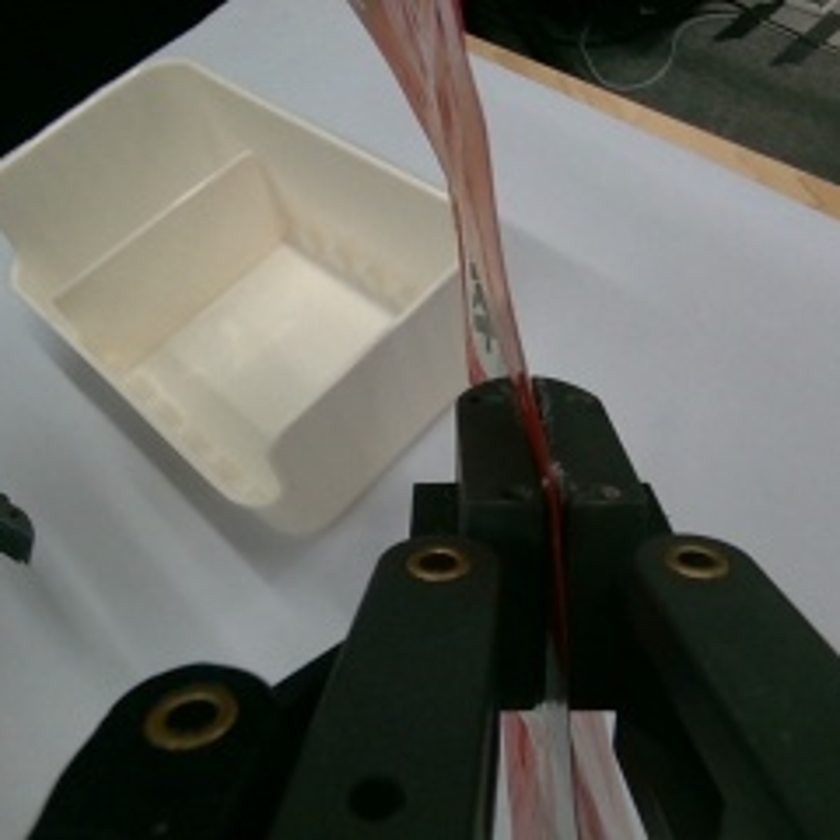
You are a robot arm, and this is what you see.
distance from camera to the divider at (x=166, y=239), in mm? ~380mm
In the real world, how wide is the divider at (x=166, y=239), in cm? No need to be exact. ~5cm
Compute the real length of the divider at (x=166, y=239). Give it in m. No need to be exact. ~0.12m
